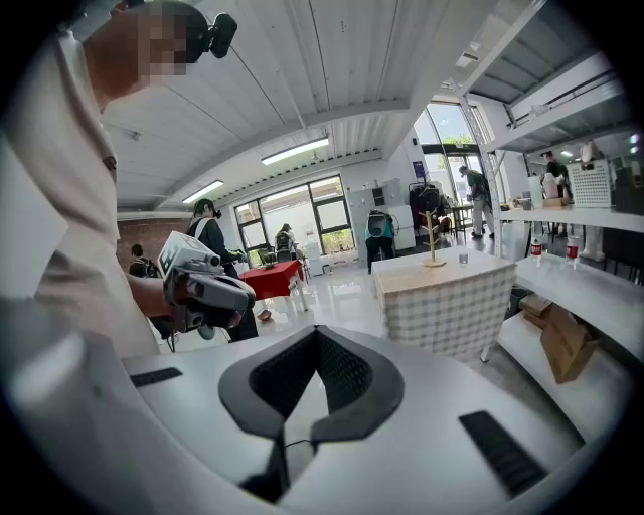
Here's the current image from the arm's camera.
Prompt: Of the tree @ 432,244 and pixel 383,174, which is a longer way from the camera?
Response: pixel 383,174

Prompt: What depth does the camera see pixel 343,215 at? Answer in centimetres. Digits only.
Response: 437.2

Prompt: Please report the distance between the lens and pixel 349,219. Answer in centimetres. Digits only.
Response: 435.5

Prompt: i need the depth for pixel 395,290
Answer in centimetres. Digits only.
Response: 68.4

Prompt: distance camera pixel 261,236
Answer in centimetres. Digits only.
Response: 473.2

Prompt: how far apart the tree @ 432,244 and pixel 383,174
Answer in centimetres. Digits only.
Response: 363.6

